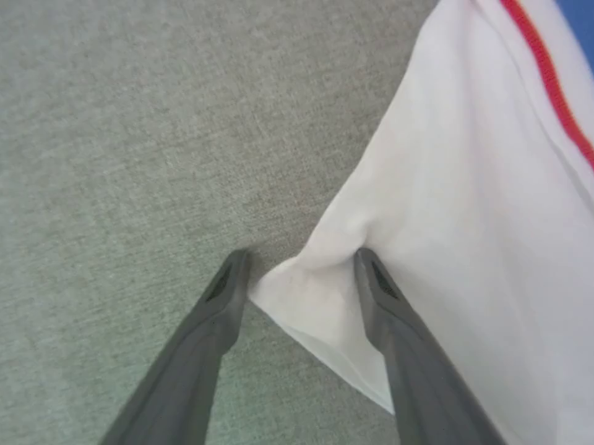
<question>Where along the depth axis is point (417, 88), counting from the camera? (in millimeters) Digits only.</question>
<answer>91</answer>
<question>Let me know the depth of point (491, 296). (in millimeters) Digits only.</question>
<answer>92</answer>
<question>Estimate the camera's range to point (54, 368). (in millimeters) Digits only.</question>
<answer>99</answer>
<question>Looking at this photo, what's the depth of point (236, 193)? (in millimeters) Digits only.</question>
<answer>96</answer>
<question>Point (144, 248) from point (491, 296), distance? (in millimeters) Digits only.</question>
<answer>108</answer>
